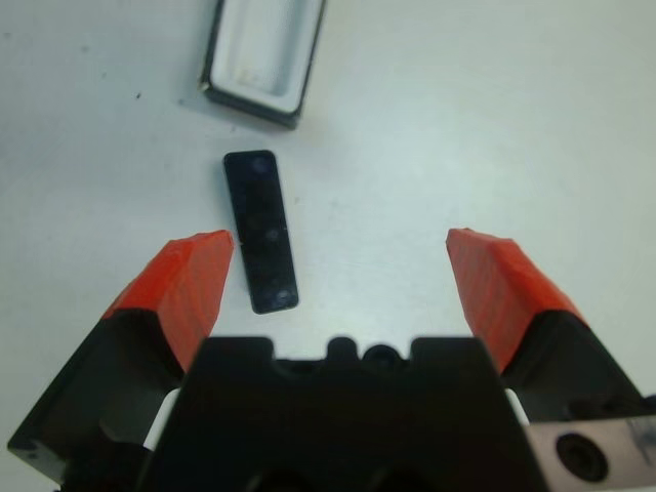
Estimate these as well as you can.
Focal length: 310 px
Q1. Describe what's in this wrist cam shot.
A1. A gripper with two orange-red tipped fingers is open over a pale surface, with a slim black rectangular object and a dark-edged white tray or box in view.

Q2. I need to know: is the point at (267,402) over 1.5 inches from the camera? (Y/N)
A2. Y

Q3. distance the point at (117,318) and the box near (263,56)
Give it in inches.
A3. 6.1

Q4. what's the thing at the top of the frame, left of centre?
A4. a small white tray or box with dark sides

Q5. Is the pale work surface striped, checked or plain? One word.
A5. Plain

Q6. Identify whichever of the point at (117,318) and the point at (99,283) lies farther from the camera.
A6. point at (99,283)

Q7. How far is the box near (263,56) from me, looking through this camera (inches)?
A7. 6.4

